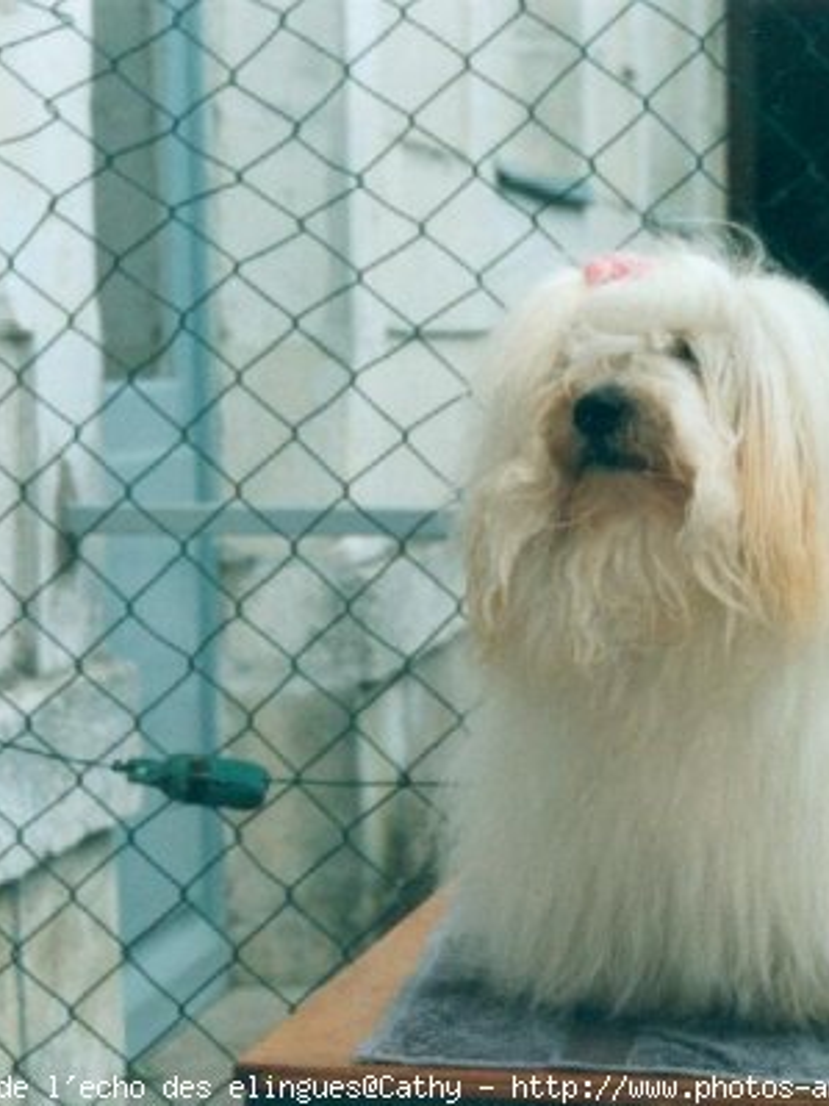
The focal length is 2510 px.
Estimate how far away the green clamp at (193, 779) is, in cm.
244.5
